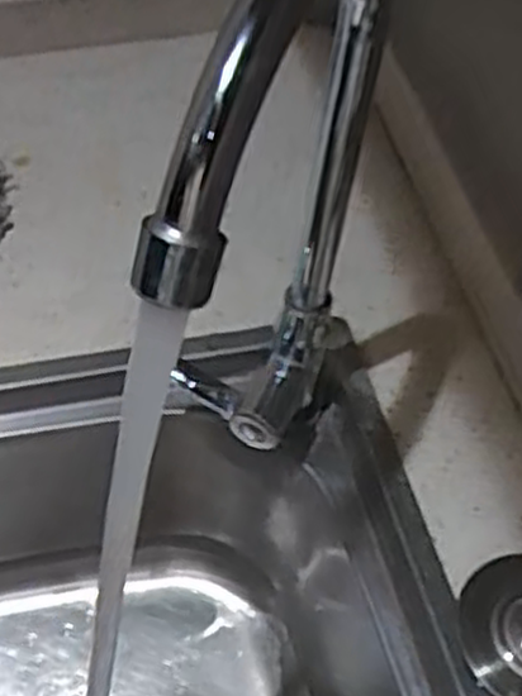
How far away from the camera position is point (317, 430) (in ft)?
1.845

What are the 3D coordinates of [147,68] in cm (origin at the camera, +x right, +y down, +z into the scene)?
(-8.3, -19.6, 71.5)

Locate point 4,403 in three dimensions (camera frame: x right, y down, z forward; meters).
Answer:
(-0.149, 0.031, 0.542)

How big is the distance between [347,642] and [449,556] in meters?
0.187

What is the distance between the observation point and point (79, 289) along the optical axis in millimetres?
599

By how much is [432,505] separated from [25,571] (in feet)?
0.923

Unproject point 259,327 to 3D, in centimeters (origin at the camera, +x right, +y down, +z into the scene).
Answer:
(-0.2, -1.1, 57.7)

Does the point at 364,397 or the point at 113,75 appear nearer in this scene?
the point at 364,397

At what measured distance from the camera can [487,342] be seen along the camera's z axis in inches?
23.05

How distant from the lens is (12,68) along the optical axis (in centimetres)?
70.4

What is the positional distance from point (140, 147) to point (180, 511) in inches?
9.84

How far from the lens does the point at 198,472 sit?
59.2 cm

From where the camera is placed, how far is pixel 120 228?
0.629 meters

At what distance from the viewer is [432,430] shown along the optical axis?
0.547 m

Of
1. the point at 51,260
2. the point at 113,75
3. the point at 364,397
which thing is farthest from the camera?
the point at 113,75

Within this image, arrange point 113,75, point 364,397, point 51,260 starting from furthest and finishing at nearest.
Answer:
point 113,75 → point 51,260 → point 364,397

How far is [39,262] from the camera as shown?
2.007ft

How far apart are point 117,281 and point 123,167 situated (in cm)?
9.7

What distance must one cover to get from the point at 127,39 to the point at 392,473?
38.7cm

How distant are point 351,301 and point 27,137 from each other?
25.4 centimetres

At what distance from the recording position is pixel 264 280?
0.601 meters

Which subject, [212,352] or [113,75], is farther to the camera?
[113,75]
